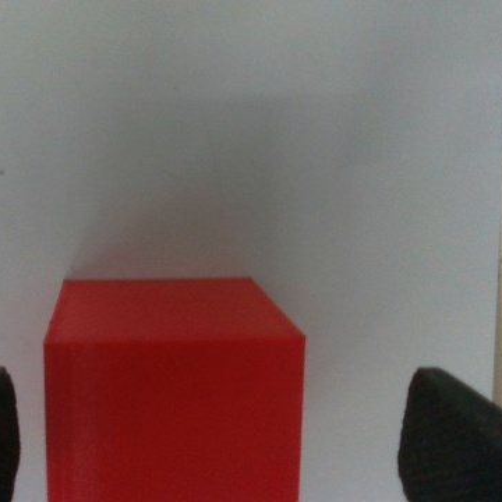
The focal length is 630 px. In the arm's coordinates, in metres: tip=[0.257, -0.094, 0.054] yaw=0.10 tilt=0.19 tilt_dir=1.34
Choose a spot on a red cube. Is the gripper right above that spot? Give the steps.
Red cube: at (173, 384)
Going straight down, the gripper lands at: (208, 409)
Gap right in the image ~ -0.007 m
Gap up in the image ~ 0.005 m
Image right, in the arm's axes = (cos(yaw), sin(yaw)) = (cos(0.10), sin(0.10)) = (0.995, 0.100)
Image up, in the arm's axes = (-sin(yaw), cos(yaw)) = (-0.100, 0.995)
Move = gap right * image right + gap up * image up = -0.007 * (0.995, 0.100) + 0.005 * (-0.100, 0.995) = (-0.007, 0.004) m
Target = tip + move = (0.257, -0.094) + (-0.007, 0.004) = (0.250, -0.090) m
Length of the move = sqrt((-0.007)**2 + 0.004**2) = 0.008 m
Lined up (within 0.02 m)? 0.008 < 0.02, so yes
